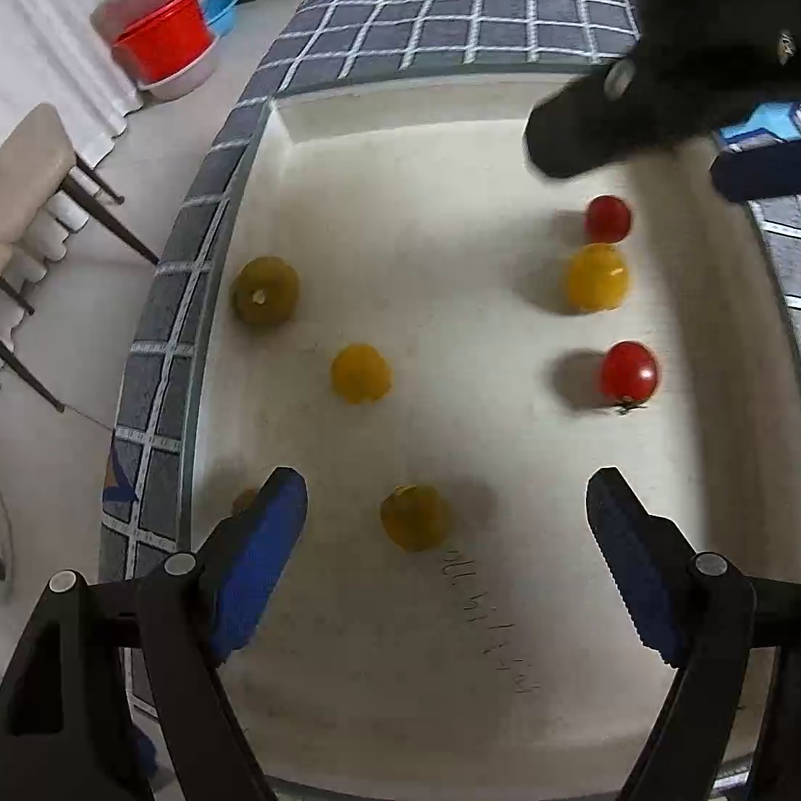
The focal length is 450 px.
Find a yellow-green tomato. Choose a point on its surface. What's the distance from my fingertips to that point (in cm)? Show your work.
Where the fingertips would meet: pixel (444, 470), depth: about 13.1 cm
Yellow-green tomato: pixel (414, 517), depth: about 12.9 cm
Ahead = object depth - fingertip depth = 12.9 - 13.1 = -0.2 cm
Right of the fingertips: about -0.9 cm
Down from the fingertips: about 1.5 cm
Distance = sqrt(ahead^2 + right^2 + down^2) = sqrt((-0.2)^2 + (-0.9)^2 + 1.5^2) = 1.8 cm
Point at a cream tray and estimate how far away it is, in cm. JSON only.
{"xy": [413, 164], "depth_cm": 20.0}
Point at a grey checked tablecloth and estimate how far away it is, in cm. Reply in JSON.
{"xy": [478, 27], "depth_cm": 24.8}
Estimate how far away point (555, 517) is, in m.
0.140
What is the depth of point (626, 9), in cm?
25.2
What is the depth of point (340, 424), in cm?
15.8
